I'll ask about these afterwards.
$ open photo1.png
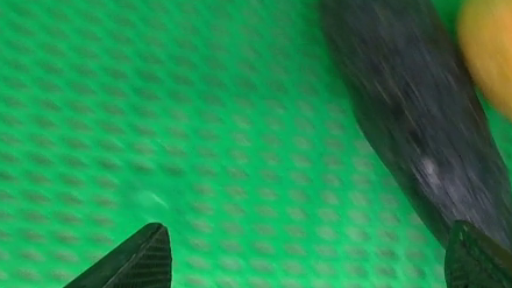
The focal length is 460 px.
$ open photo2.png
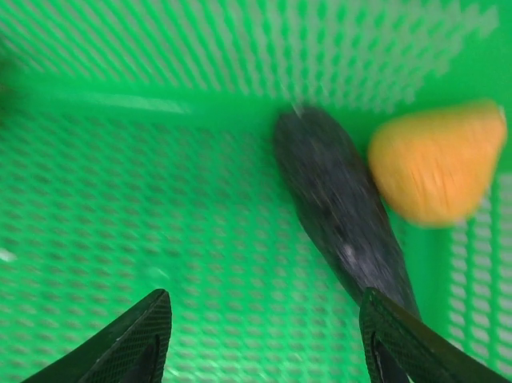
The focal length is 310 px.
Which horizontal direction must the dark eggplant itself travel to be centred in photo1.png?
left
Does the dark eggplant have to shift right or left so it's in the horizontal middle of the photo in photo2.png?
left
